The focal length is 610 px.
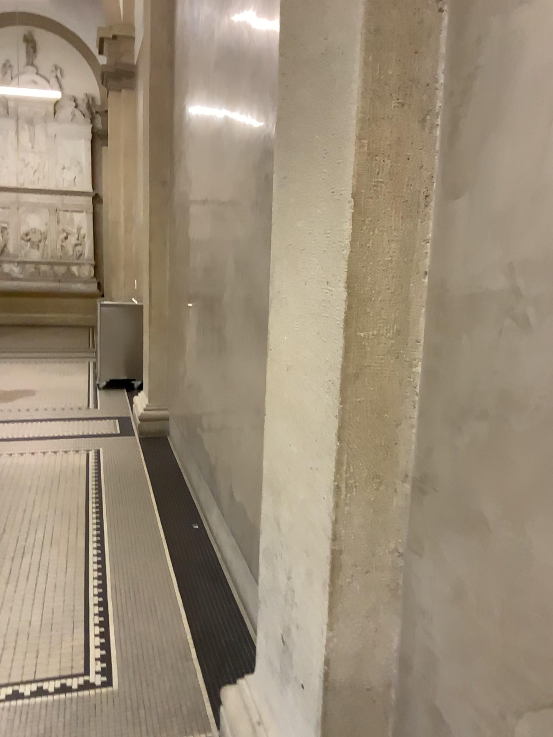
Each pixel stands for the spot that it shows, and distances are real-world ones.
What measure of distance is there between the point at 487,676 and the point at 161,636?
1759mm

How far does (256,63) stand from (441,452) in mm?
1819

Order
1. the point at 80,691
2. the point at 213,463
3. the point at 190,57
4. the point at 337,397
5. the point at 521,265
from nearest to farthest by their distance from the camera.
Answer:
the point at 521,265, the point at 337,397, the point at 80,691, the point at 213,463, the point at 190,57

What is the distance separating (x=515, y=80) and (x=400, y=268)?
383 mm

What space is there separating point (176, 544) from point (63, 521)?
0.73 meters

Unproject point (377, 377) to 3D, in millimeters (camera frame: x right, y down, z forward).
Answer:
(201, 22, 1241)

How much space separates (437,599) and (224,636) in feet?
5.07

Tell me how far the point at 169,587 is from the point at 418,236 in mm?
2240

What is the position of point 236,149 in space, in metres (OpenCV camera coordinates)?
(-0.19, -0.98, 2.78)

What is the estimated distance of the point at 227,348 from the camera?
2.98 metres

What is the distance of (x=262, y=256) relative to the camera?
2.37 meters

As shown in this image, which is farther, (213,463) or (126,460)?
(126,460)

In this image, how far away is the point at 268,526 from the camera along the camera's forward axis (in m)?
1.70

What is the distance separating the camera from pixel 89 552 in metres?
3.18

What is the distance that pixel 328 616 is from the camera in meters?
1.30

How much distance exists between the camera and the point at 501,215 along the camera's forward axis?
3.29 ft

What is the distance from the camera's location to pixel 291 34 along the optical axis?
4.95 feet

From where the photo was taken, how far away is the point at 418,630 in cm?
126

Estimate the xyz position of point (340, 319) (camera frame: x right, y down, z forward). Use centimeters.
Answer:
(12, -9, 121)

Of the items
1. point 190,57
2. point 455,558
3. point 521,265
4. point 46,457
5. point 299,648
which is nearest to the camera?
point 521,265

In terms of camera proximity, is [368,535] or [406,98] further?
[368,535]

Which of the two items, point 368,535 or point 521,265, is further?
point 368,535

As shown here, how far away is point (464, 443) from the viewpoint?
3.67ft
